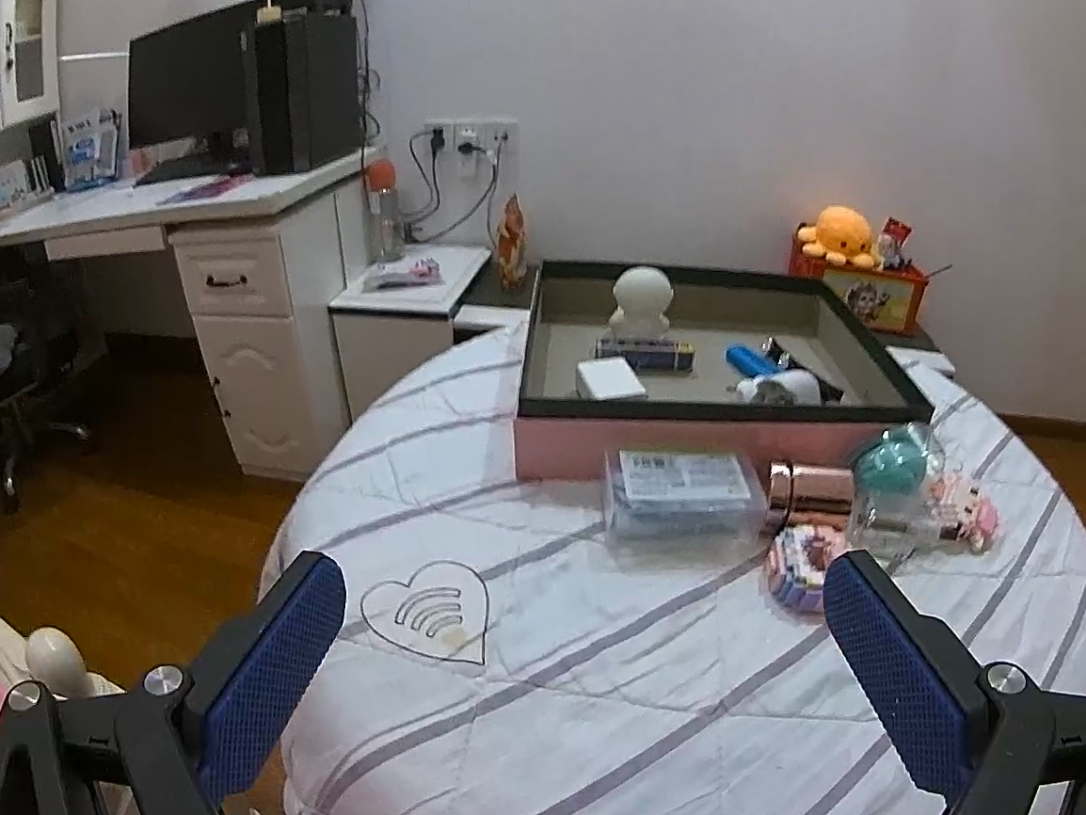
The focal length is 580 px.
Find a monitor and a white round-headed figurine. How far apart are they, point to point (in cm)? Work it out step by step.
Monitor: pixel (187, 88), depth ≈ 115.7 cm
White round-headed figurine: pixel (642, 293), depth ≈ 47.2 cm
Gap across the image ≈ 134.0 cm
Depth gap = 115.7 − 47.2 = 68.5 cm
Distance = √(gap across the image² + depth gap²) = √(134.0² + 68.5²) = 150.5 cm
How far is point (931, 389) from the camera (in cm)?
46.6
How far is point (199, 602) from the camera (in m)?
0.992
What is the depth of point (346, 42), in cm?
113.8
